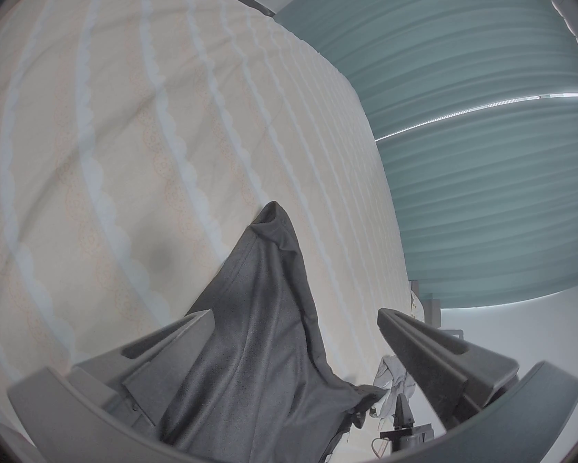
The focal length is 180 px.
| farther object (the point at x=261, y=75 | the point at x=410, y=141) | the point at x=410, y=141 |
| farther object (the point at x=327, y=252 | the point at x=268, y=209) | the point at x=327, y=252 |
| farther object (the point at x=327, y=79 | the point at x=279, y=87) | the point at x=327, y=79 |
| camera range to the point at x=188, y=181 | 148 millimeters |
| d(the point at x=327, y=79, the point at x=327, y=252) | 620 millimeters |
